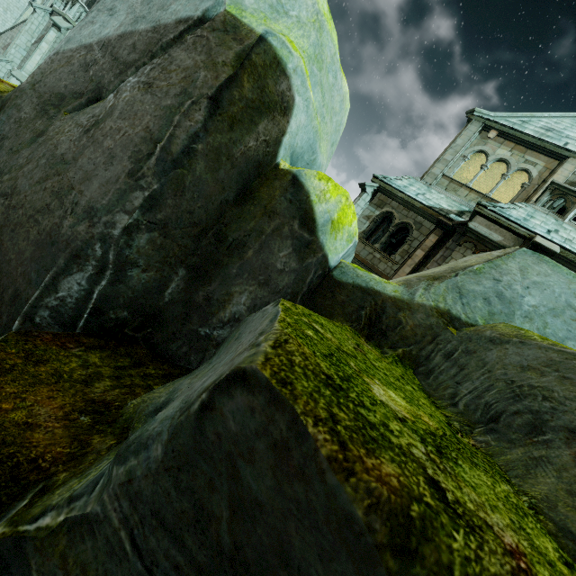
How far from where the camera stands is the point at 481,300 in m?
2.28

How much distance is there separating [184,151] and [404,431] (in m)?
1.87

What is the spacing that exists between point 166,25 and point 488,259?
315cm

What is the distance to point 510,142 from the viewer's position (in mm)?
13477

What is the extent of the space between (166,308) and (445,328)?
81.1 inches

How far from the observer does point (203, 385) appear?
0.90 metres

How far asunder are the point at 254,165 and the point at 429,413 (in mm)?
1996

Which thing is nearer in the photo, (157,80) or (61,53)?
(157,80)

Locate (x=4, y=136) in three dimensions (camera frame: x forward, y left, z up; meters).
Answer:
(2.28, 2.24, 1.20)

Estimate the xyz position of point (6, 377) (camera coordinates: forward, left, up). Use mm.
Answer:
(1167, 1140, -363)

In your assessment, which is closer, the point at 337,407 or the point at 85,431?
the point at 337,407

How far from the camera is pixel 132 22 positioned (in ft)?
7.43

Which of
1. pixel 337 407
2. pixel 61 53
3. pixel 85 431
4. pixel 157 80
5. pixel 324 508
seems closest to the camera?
pixel 324 508

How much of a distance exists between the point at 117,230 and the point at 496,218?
11668mm

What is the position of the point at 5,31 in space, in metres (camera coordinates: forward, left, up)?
(24.03, 23.54, 21.37)

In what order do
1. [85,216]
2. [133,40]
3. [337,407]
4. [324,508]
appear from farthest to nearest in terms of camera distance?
1. [133,40]
2. [85,216]
3. [337,407]
4. [324,508]

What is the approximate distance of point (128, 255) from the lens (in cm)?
181

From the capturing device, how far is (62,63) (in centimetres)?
241

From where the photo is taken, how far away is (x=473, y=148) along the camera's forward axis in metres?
14.0

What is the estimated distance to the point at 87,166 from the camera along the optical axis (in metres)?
1.81

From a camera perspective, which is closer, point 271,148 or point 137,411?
point 137,411

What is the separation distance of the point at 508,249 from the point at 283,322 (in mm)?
2540

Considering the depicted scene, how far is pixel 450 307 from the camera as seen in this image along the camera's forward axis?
2291mm
